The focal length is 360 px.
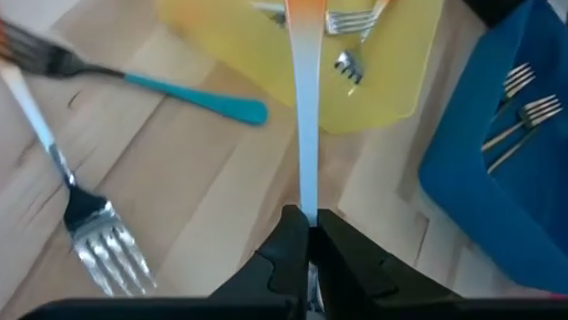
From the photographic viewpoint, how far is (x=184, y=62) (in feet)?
0.787

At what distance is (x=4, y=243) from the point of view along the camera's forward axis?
0.565ft

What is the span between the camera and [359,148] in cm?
29.3

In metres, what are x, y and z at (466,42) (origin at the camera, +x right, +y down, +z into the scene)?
(0.207, -0.133, 0.408)

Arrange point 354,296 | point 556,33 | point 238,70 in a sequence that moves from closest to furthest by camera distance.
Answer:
point 354,296, point 238,70, point 556,33

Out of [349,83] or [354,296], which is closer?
[354,296]

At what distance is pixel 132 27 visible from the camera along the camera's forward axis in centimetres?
22.9

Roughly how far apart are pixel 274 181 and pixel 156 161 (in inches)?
3.11

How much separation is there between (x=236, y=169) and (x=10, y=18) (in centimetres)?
15.5

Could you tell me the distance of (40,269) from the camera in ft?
0.578

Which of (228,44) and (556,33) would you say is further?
(556,33)

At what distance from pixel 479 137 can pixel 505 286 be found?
0.543 feet

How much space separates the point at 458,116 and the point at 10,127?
32.9 cm

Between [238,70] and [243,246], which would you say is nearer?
[243,246]

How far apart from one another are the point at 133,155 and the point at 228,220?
7.0 cm

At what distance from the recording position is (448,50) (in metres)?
0.388

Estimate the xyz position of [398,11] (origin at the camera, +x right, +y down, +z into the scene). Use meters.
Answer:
(0.107, -0.140, 0.339)

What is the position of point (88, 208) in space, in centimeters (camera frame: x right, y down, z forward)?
(-10.6, 2.6, 19.1)

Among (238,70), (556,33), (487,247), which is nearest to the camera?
(238,70)

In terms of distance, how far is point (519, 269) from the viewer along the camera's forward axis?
1.030 feet

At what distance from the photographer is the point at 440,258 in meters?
0.305

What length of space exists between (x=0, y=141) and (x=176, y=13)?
12.3cm

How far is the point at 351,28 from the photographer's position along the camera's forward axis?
311 millimetres
